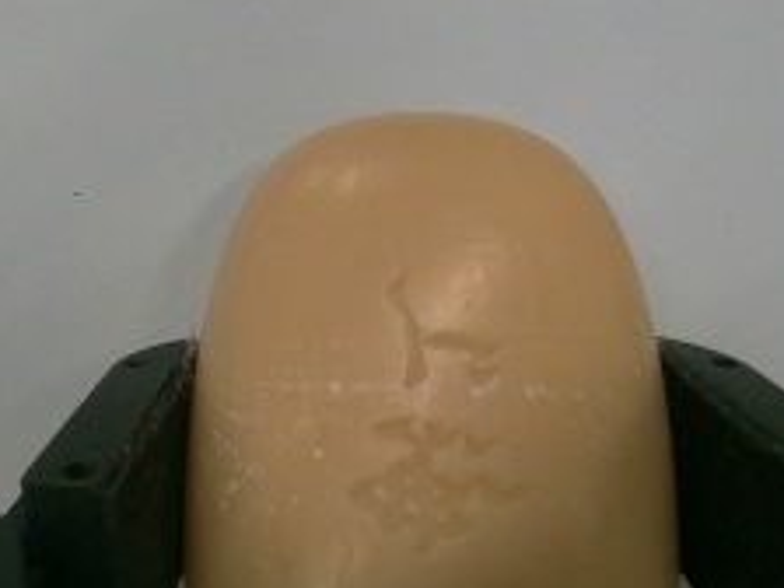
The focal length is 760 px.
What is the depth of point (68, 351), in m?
0.11
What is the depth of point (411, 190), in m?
0.09
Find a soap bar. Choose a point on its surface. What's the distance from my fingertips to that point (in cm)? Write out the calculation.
Where the fingertips would meet: at (408, 393), depth ≈ 11.2 cm
Soap bar: at (428, 495), depth ≈ 7.2 cm
Ahead = object depth − fingertip depth = 7.2 − 11.2 = -4.0 cm
Right of the fingertips ≈ -0.2 cm
Down from the fingertips ≈ 0.7 cm
Distance = √(ahead² + right² + down²) = √((-4.0)² + (-0.2)² + 0.7²) = 4.1 cm
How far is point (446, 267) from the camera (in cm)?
8.1
